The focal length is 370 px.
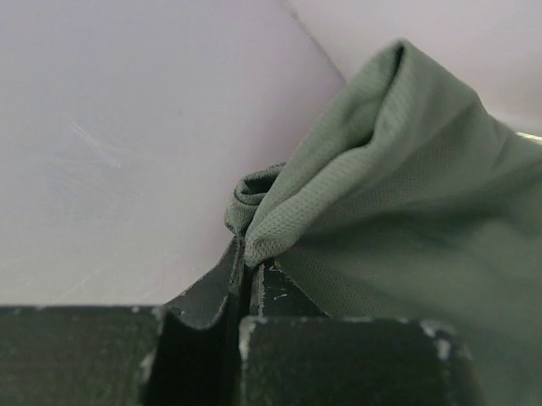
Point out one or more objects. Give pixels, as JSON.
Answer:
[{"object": "dark grey t-shirt", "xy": [411, 209]}]

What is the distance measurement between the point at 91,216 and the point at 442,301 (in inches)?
8.75

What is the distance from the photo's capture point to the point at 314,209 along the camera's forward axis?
0.11 meters

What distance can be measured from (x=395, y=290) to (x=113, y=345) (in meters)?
0.17

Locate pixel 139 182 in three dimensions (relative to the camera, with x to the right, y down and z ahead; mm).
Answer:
(-93, -14, 257)

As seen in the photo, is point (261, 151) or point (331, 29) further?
point (261, 151)

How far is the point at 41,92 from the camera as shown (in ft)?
0.64

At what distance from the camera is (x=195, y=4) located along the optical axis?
0.24m

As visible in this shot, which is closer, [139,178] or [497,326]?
[497,326]

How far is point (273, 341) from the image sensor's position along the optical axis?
3.2 cm

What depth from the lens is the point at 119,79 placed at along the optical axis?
0.22 m

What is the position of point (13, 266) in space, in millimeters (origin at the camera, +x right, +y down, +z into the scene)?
(-157, 39, 220)

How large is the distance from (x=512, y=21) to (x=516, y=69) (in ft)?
0.14

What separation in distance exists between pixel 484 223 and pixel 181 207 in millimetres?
211

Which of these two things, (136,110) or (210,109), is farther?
(210,109)

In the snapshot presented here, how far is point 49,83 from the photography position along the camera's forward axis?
19.7 centimetres

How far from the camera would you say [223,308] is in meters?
0.08

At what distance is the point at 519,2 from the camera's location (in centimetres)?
17.0
